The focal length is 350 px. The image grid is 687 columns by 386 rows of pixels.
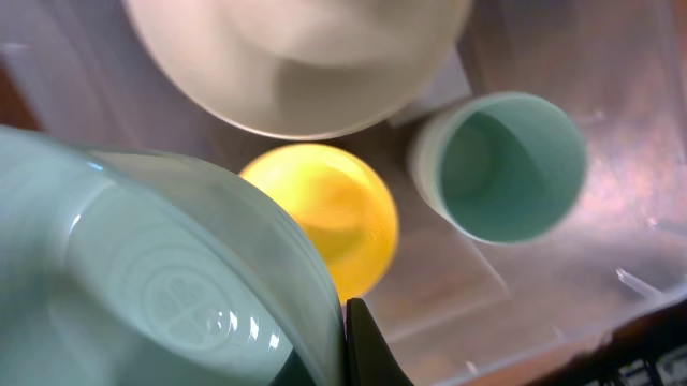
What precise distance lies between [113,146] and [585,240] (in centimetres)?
42.3

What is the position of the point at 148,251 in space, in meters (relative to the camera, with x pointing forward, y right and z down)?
(0.108, -0.061, 0.018)

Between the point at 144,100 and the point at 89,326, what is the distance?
0.706 ft

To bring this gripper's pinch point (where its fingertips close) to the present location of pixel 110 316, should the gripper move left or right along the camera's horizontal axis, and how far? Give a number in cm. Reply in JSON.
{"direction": "left", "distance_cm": 7.8}

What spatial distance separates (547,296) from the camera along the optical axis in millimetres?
331

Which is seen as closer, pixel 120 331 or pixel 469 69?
pixel 120 331

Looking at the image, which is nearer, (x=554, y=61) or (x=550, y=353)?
(x=554, y=61)

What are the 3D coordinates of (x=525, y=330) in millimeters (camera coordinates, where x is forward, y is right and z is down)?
(337, 176, 133)

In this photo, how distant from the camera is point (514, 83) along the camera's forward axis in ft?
0.948

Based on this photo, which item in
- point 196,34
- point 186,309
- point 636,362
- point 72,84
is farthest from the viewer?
point 636,362

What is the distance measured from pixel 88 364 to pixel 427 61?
0.223m

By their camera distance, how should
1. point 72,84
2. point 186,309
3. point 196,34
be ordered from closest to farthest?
point 186,309 → point 196,34 → point 72,84

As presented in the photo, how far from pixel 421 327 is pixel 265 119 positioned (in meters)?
0.237

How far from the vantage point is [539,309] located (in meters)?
0.333

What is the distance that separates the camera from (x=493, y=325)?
334 millimetres

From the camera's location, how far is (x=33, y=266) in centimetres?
10.8

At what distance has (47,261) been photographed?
0.109 meters

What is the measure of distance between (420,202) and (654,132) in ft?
0.708

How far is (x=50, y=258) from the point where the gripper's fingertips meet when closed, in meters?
0.094

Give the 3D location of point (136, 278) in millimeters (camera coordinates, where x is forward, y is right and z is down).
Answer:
(111, -67, 27)

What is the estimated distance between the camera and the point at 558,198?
0.187 m

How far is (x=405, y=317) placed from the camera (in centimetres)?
32.7

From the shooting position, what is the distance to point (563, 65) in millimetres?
288

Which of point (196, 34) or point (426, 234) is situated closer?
point (196, 34)

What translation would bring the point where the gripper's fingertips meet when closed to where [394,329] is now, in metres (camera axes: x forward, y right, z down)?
(0.234, 0.048, 0.095)

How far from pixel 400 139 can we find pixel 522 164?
0.102 m

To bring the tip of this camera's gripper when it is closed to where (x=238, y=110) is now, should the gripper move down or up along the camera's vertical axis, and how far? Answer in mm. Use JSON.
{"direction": "up", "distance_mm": 89}
